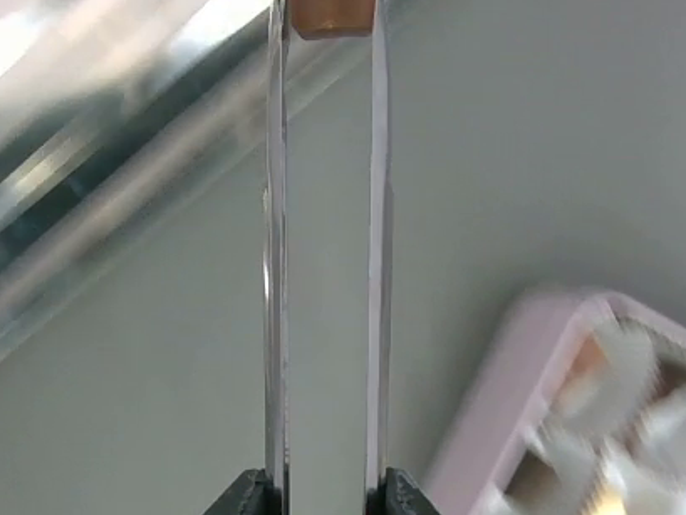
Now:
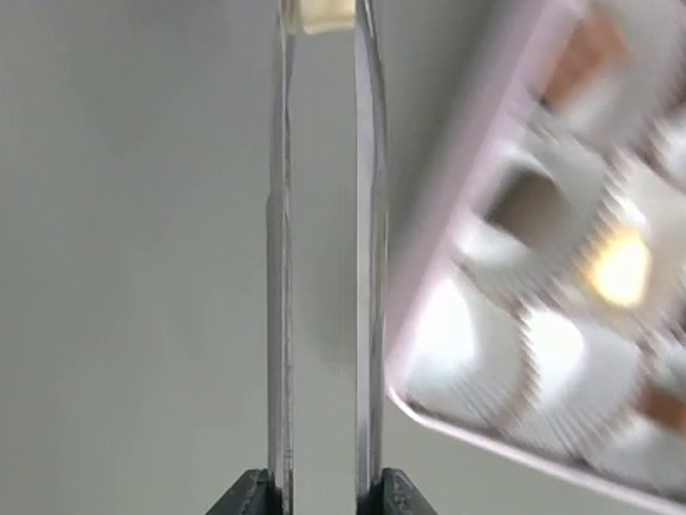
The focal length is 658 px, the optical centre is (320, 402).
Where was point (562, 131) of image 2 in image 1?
[559, 426]
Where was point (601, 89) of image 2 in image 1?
[590, 395]
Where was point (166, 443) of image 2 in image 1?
out of view
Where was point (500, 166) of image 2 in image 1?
[511, 452]
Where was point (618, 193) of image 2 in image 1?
[605, 471]
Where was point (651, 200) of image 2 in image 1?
[631, 476]
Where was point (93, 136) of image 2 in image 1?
[170, 414]
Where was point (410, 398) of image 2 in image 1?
out of view
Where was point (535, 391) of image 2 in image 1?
out of view
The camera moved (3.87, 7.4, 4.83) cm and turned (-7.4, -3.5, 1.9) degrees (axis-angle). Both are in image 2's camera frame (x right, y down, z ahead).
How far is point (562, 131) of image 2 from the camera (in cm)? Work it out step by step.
Match in image 1: (559, 426)
Lens distortion: small
Without the rotation = (559, 426) rotated by (7.4, 3.5, -1.9) degrees = (606, 331)
Parallax in y = 331 − 131 = 200 px
Pixels from centre = 331 − 402 = -71 px
Depth = (focal length × move down − pixels from centre × move ahead) ÷ parallax = (658 × 7.4 − (-71) × 4.83) ÷ 200 = (4869.2 − (-342.93)) ÷ 200 = 5212.13 ÷ 200 = 26.1 cm
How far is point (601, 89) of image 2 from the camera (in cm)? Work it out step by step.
Match in image 1: (590, 395)
Lens distortion: small
Without the rotation = (590, 395) rotated by (7.4, 3.5, -1.9) degrees = (640, 298)
Parallax in y = 298 − 89 = 209 px
Pixels from centre = 298 − 402 = -104 px
Depth = (focal length × move down − pixels from centre × move ahead) ÷ parallax = (658 × 7.4 − (-104) × 4.83) ÷ 209 = (4869.2 − (-502.32)) ÷ 209 = 5371.52 ÷ 209 = 25.7 cm
